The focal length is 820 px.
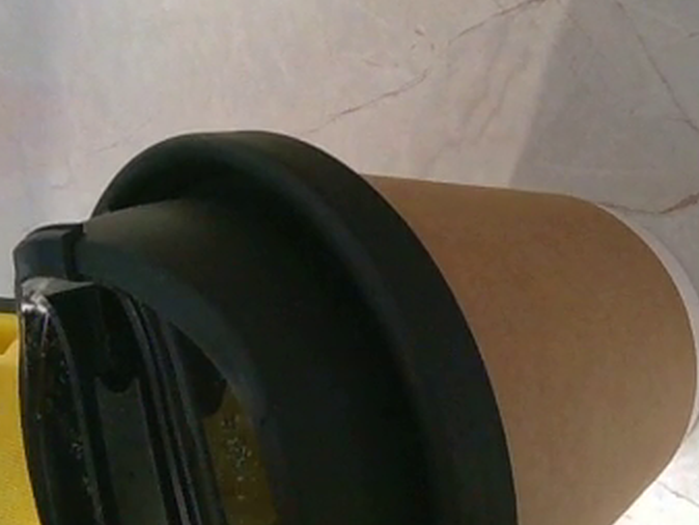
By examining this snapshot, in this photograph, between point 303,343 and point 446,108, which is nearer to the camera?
point 303,343

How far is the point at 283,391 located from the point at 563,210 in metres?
0.078

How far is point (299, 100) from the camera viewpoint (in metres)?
0.233

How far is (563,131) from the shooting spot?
0.561ft

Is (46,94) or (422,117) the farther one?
(46,94)

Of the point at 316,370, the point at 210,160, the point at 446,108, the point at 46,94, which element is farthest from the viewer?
the point at 46,94

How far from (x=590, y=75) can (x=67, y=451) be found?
120 millimetres

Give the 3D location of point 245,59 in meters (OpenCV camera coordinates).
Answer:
(-0.030, -0.060, 0.248)

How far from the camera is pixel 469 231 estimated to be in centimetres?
10.6

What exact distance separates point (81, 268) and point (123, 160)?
0.219m

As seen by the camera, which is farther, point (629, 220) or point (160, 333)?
point (629, 220)

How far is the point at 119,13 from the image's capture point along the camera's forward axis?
11.76 inches

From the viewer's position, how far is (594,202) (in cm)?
16.7

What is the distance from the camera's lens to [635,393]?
0.119 meters

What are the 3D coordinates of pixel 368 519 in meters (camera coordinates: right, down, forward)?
(0.002, 0.025, 0.079)

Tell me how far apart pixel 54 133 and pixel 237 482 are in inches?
11.24

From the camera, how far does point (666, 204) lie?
15.5cm

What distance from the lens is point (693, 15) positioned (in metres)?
0.147

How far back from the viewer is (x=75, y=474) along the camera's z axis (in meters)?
0.122

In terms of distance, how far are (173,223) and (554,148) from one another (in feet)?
0.341

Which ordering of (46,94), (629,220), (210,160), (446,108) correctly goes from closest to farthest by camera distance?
(210,160)
(629,220)
(446,108)
(46,94)

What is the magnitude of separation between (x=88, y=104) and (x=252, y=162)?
0.250 metres

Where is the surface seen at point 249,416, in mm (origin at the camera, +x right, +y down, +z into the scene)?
(-10, 15, 81)
